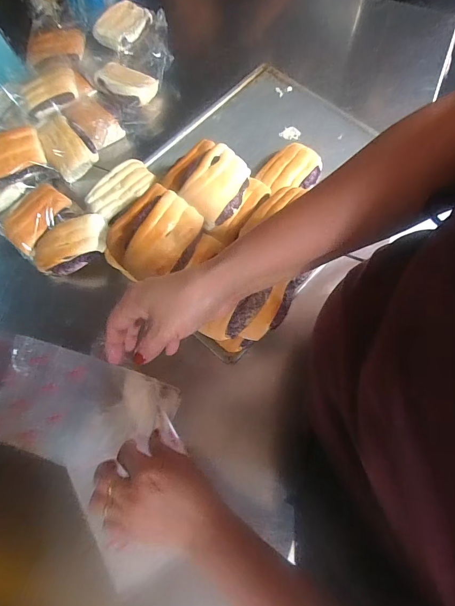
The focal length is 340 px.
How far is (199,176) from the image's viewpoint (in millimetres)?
438

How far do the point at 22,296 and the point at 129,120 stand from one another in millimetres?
343

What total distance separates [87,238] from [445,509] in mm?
447

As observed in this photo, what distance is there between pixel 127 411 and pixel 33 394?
0.12 meters

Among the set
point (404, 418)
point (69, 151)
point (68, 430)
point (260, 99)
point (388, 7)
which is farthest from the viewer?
point (388, 7)

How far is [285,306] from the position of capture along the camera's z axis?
41.8 cm

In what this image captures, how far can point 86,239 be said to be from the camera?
1.481 ft

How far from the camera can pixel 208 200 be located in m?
0.44

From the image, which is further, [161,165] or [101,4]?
[101,4]

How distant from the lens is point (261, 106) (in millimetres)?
602

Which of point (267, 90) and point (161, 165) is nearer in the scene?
point (161, 165)

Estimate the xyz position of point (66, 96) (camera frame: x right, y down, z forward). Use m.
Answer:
(-0.261, -0.336, 0.558)

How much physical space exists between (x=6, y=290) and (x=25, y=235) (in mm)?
85

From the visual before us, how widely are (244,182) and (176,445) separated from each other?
345mm

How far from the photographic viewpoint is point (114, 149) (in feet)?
1.91

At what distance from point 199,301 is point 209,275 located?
2.2 cm

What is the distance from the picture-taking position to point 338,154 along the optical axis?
57.4 cm

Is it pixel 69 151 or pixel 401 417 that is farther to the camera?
pixel 69 151

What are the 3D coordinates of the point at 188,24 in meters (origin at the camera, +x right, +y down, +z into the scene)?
(-0.106, -0.752, 0.927)

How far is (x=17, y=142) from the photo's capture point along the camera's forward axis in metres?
0.51

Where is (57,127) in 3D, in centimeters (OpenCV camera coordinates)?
(-26.5, -27.5, 53.5)

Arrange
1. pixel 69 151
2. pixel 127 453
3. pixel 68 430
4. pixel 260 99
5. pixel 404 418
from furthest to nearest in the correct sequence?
pixel 260 99 > pixel 69 151 > pixel 68 430 > pixel 127 453 > pixel 404 418

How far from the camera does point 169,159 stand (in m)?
0.55
